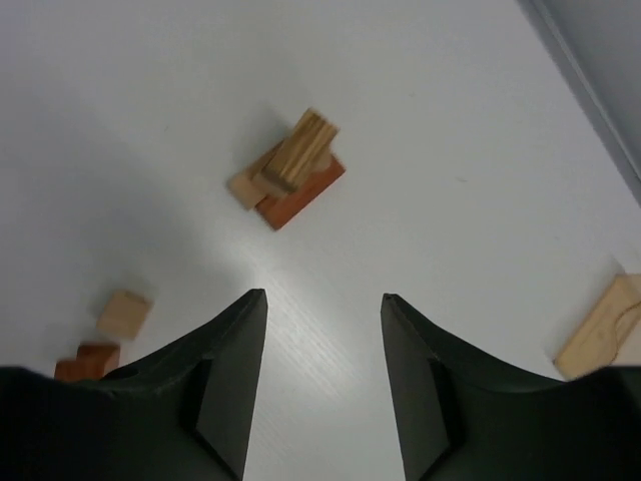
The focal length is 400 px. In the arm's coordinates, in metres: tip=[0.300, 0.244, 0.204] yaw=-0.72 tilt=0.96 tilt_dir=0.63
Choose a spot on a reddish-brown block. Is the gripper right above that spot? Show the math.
Reddish-brown block: at (278, 210)
Where the gripper would land: (249, 285)
Error right in the image ≈ 0.023 m
Error up in the image ≈ 0.066 m
Image right, in the arm's axes = (cos(yaw), sin(yaw)) = (cos(-0.72), sin(-0.72)) = (0.752, -0.659)
Image up, in the arm's axes = (-sin(yaw), cos(yaw)) = (0.659, 0.752)
Move = error right × image right + error up × image up = 0.023 × (0.752, -0.659) + 0.066 × (0.659, 0.752) = (0.061, 0.034) m
Target = tip + move = (0.300, 0.244) + (0.061, 0.034) = (0.361, 0.278) m
Distance to move = √(0.061² + 0.034²) = 0.070 m
Lined up (within 0.02 m)? 0.070 ≥ 0.02, so no
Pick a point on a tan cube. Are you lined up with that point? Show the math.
Tan cube: at (125, 313)
Where the gripper would land: (249, 285)
Error right in the image ≈ -0.098 m
Error up in the image ≈ -0.019 m
Image right, in the arm's axes = (cos(yaw), sin(yaw)) = (cos(-0.72), sin(-0.72)) = (0.752, -0.659)
Image up, in the arm's axes = (-sin(yaw), cos(yaw)) = (0.659, 0.752)
Move = error right × image right + error up × image up = -0.098 × (0.752, -0.659) + (-0.019) × (0.659, 0.752) = (-0.086, 0.050) m
Target = tip + move = (0.300, 0.244) + (-0.086, 0.050) = (0.214, 0.294) m
Distance to move = √((-0.086)² + 0.050²) = 0.099 m
Lined up (within 0.02 m)? 0.099 ≥ 0.02, so no
